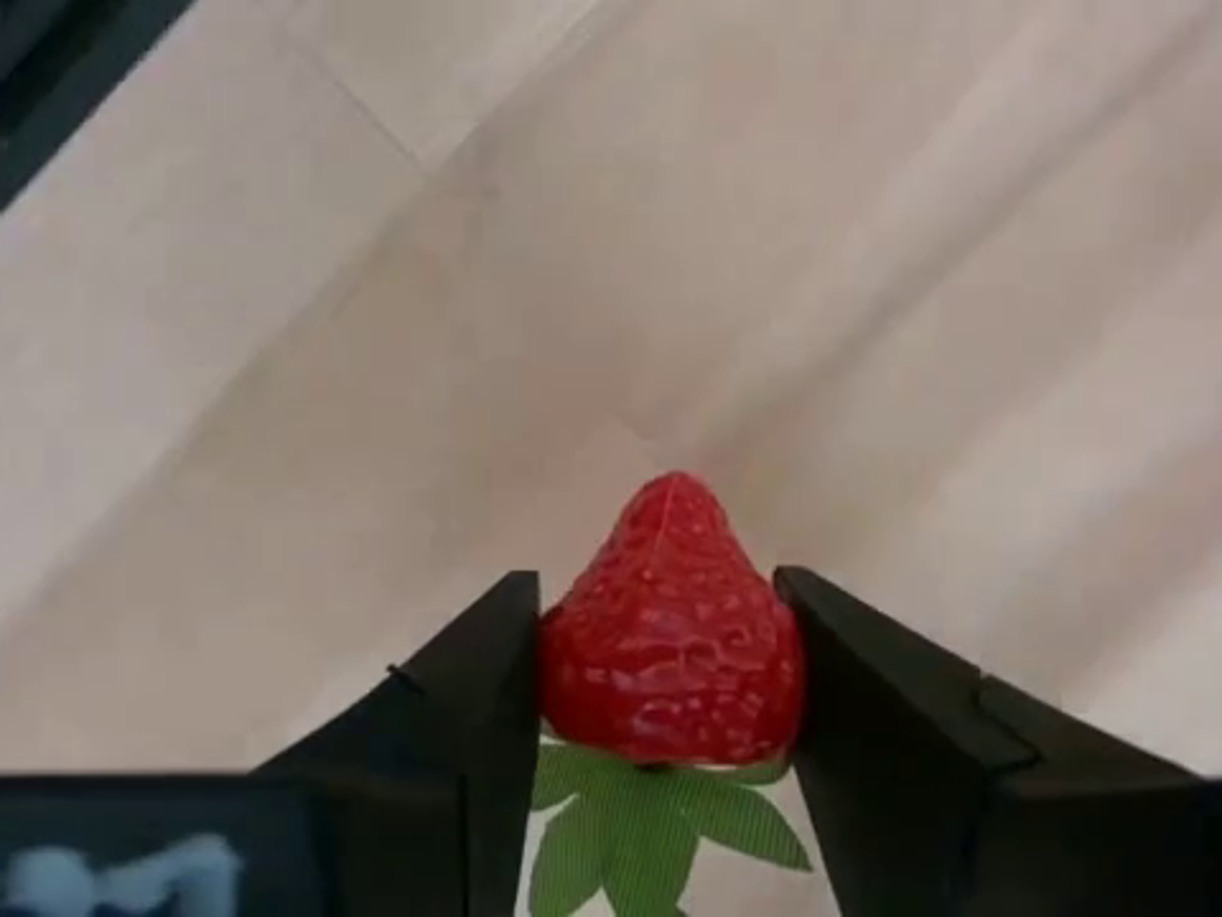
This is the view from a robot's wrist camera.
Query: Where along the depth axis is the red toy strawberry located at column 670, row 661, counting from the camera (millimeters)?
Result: 85
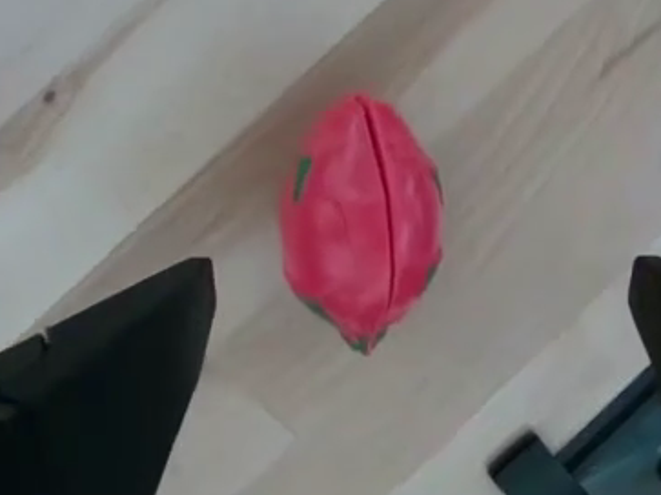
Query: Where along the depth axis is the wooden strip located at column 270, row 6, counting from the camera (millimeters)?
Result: 177
